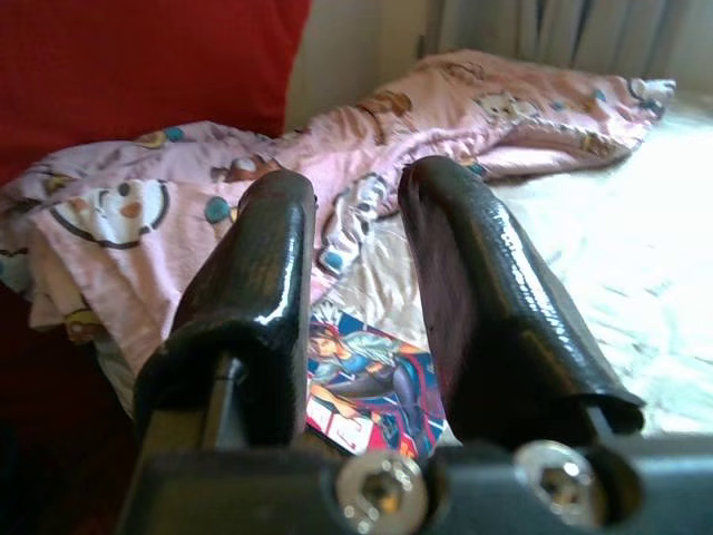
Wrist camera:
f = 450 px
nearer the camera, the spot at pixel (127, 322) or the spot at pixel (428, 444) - the spot at pixel (428, 444)
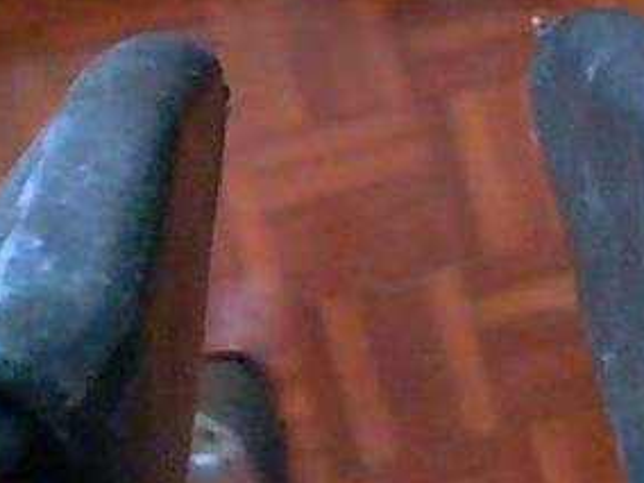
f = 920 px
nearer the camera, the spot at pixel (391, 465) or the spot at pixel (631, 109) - the spot at pixel (631, 109)
